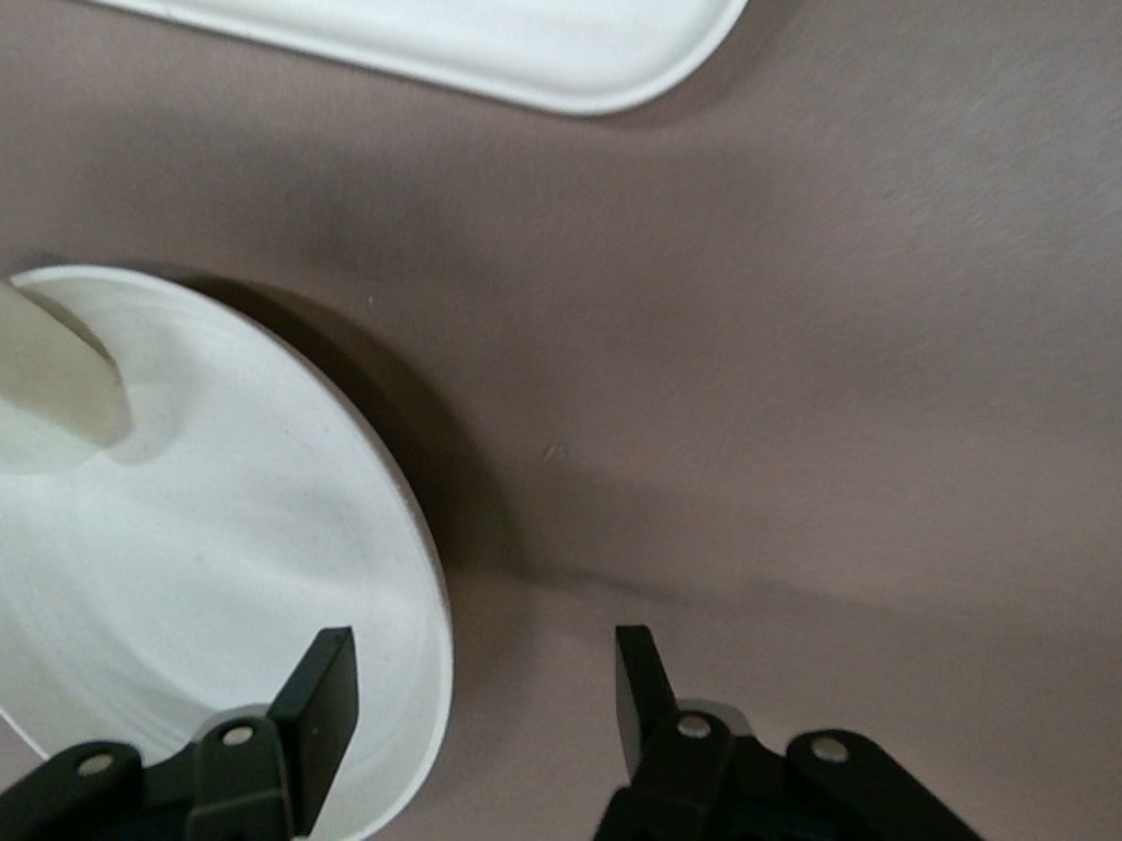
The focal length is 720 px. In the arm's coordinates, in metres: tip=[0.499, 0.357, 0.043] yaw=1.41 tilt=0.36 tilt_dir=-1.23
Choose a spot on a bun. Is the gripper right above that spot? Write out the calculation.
Bun: at (15, 395)
Going straight down, the gripper lands at: (540, 565)
Gap right in the image ≈ -0.130 m
Gap up in the image ≈ 0.053 m
Image right, in the arm's axes = (cos(yaw), sin(yaw)) = (cos(1.41), sin(1.41)) = (0.160, 0.987)
Image up, in the arm's axes = (-sin(yaw), cos(yaw)) = (-0.987, 0.160)
Move = gap right · image right + gap up · image up = -0.130 · (0.160, 0.987) + 0.053 · (-0.987, 0.160) = (-0.073, -0.120) m
Target = tip + move = (0.499, 0.357) + (-0.073, -0.120) = (0.426, 0.237) m
Distance to move = √((-0.073)² + (-0.120)²) = 0.140 m
Lined up (within 0.02 m)? 0.140 ≥ 0.02, so no
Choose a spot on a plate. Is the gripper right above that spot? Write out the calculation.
Plate: at (211, 583)
Going straight down, the gripper lands at: (540, 565)
Gap right in the image ≈ -0.111 m
Gap up in the image ≈ -0.020 m
Image right, in the arm's axes = (cos(yaw), sin(yaw)) = (cos(1.41), sin(1.41)) = (0.160, 0.987)
Image up, in the arm's axes = (-sin(yaw), cos(yaw)) = (-0.987, 0.160)
Move = gap right · image right + gap up · image up = -0.111 · (0.160, 0.987) + (-0.020) · (-0.987, 0.160) = (0.002, -0.113) m
Target = tip + move = (0.499, 0.357) + (0.002, -0.113) = (0.501, 0.244) m
Distance to move = √(0.002² + (-0.113)²) = 0.113 m
Lined up (within 0.02 m)? 0.113 ≥ 0.02, so no
